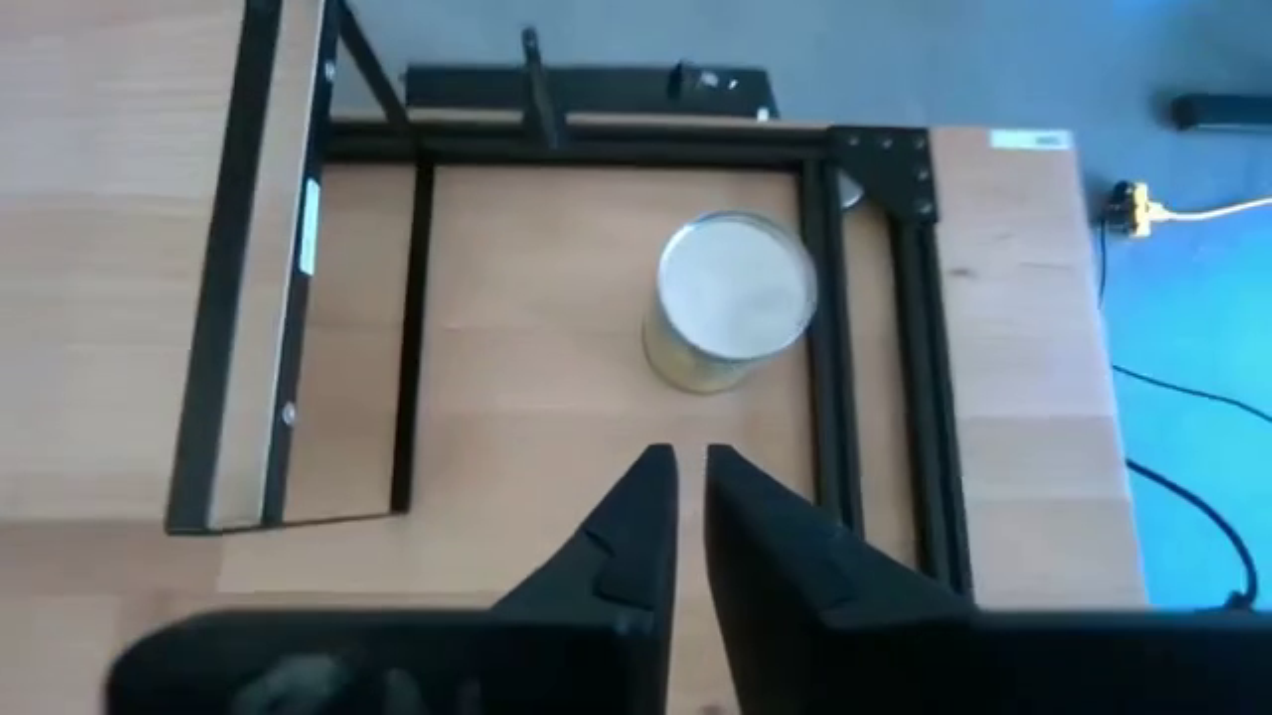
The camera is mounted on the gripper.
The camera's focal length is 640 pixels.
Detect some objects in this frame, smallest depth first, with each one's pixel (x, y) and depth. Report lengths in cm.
1. black metal frame: [199, 431], 19.1 cm
2. white tin can: [734, 290], 28.0 cm
3. black metal frame: [893, 169], 38.3 cm
4. yellow cable connector: [1143, 213], 104.0 cm

